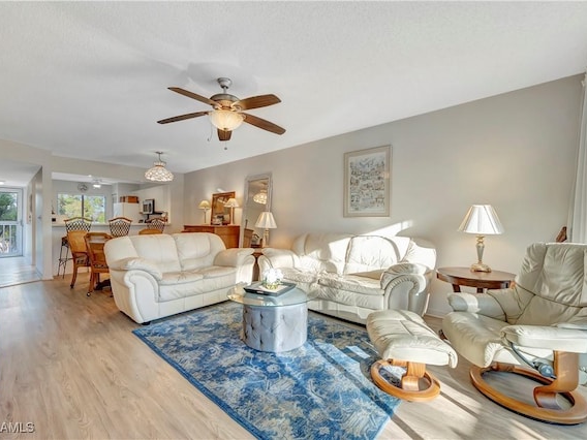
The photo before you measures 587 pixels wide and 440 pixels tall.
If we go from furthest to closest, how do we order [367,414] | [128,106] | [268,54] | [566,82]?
1. [128,106]
2. [566,82]
3. [268,54]
4. [367,414]

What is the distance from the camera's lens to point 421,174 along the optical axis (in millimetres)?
3416

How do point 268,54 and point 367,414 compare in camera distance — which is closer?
point 367,414

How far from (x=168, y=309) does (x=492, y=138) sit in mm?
4055

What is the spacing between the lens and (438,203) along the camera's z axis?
329 centimetres

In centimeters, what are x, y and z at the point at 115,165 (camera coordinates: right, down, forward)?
(-409, -125, 622)

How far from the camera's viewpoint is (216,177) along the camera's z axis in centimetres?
649

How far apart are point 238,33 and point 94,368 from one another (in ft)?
8.89

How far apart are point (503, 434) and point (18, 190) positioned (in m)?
12.1

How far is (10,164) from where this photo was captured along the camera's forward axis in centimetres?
506

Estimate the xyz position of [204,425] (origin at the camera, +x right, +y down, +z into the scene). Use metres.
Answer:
(-0.51, 1.18, 1.56)

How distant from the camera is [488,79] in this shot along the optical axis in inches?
100

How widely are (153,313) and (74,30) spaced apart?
258cm

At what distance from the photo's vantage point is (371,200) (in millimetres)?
3839

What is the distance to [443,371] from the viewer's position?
2163 mm

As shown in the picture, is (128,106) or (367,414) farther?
(128,106)

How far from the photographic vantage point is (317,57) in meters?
2.15

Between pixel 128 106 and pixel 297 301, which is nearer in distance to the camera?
pixel 297 301

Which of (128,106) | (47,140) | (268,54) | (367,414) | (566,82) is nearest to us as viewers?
(367,414)

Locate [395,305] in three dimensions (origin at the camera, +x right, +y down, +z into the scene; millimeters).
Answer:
(1052, 878, 2790)

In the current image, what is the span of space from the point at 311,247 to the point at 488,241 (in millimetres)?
2137

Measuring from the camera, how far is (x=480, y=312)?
2149 millimetres

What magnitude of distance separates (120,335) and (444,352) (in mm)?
2878
